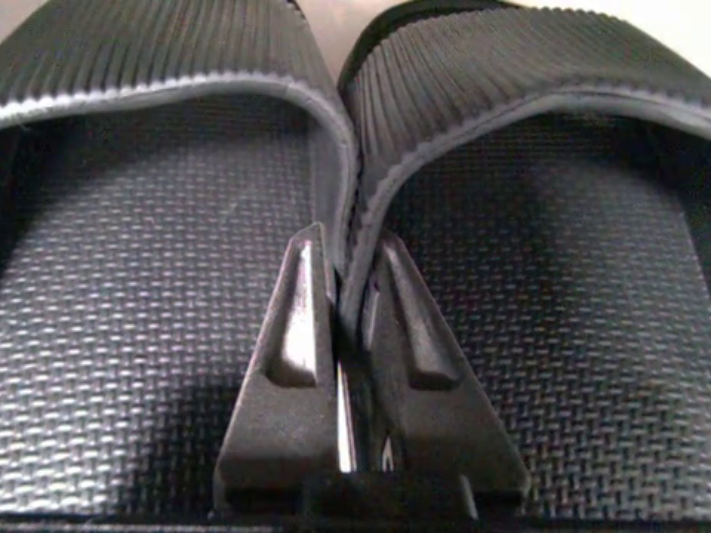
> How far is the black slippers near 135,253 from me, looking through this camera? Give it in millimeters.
165 mm.
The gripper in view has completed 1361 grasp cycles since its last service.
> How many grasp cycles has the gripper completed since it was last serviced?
It has completed 1361 grasp cycles.
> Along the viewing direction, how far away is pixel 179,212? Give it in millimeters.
185 mm.
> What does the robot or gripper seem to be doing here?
It seems to be grasping a pair of slippers together by their inner edges, perhaps to pick them up or move them.
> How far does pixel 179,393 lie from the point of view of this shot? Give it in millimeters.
143 mm.
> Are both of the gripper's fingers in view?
Yes, both fingers can be seen near the bottom middle of the photo.
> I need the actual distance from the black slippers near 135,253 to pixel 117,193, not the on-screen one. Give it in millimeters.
37 mm.
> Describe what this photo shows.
Two dark slippers with ribbed straps and textured footbeds sit side by side, filling most of the view. A gripper's two tapered fingers reach in from the bottom, around the place where the straps meet. A pale surface shows at the top.
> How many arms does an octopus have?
An octopus has eight arms.
